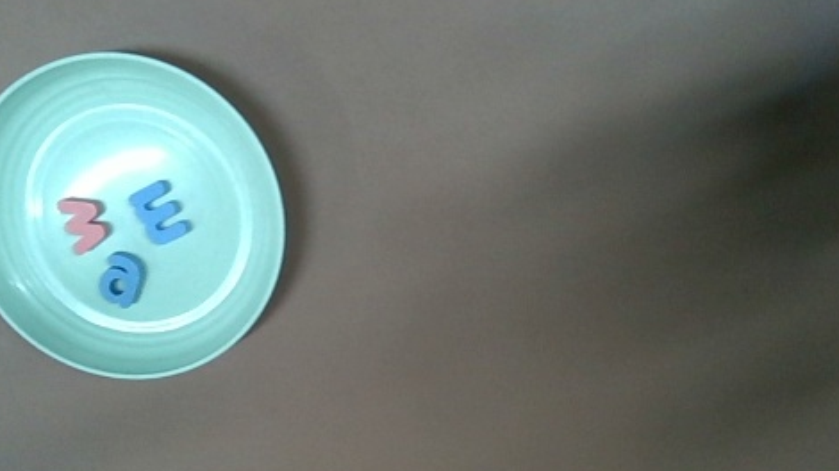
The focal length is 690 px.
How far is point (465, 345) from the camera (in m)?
0.45
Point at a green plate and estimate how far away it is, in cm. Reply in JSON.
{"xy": [120, 198], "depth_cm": 43.2}
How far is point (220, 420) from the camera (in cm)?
47.6
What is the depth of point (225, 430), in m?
0.48
